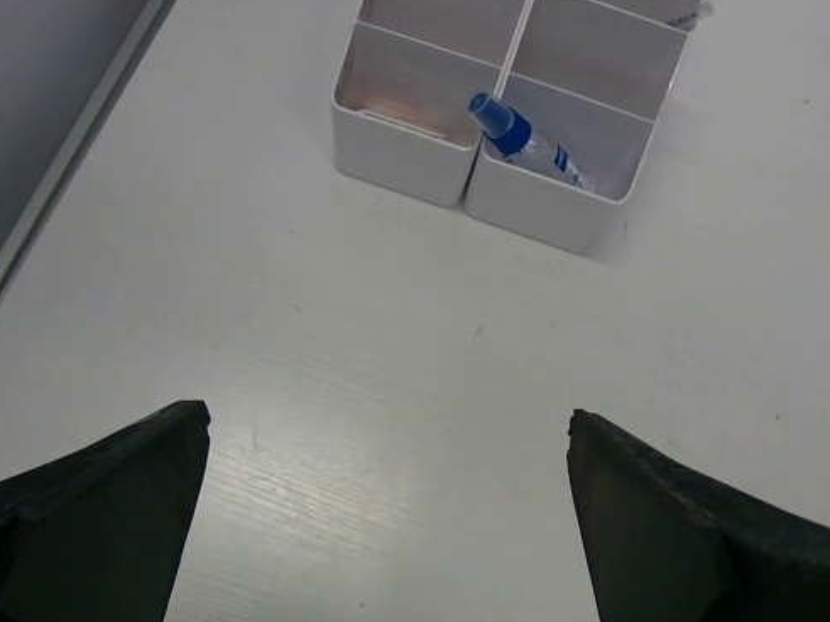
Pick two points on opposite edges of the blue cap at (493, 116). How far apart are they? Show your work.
Real size ≈ 4.1 cm
Edges: (474, 97), (523, 146)
Size in the image = √((523 − 474)² + (146 − 97)²) = 69 px
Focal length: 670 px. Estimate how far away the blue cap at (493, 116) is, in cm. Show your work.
Depth = focal length × real size ÷ size in the image = 670 × 4.1 ÷ 69 = 39.8 cm
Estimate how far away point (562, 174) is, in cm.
40.7
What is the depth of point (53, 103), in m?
0.470
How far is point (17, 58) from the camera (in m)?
0.427
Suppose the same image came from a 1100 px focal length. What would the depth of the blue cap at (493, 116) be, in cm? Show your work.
Depth = focal length × real size ÷ size in the image = 1100 × 4.1 ÷ 69 = 65.4 cm
